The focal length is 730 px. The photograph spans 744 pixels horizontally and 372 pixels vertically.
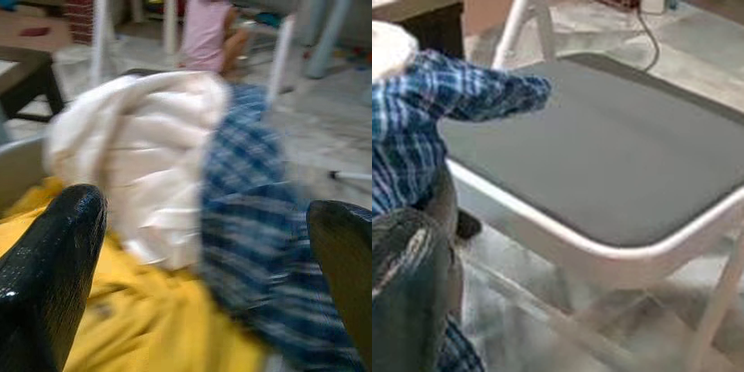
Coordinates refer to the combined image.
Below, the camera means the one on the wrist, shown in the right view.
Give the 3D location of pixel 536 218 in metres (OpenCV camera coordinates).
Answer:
(-0.020, 0.032, 0.709)

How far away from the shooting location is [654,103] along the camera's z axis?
3.030 feet

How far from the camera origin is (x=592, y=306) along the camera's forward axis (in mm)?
1187

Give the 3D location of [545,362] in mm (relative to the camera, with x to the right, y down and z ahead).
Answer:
(-18, 267, 1093)

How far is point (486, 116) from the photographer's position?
0.47 m

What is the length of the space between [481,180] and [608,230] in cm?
15.4

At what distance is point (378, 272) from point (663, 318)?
1.12 m

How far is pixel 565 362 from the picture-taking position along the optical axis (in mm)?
1093

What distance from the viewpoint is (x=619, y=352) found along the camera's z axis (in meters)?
1.10

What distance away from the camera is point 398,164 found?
0.39 m

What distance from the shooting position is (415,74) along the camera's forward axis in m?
0.42

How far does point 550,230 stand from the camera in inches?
27.28

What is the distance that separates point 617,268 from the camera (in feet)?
2.20

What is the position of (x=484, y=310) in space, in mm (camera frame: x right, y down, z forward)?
(-117, 201, 1180)
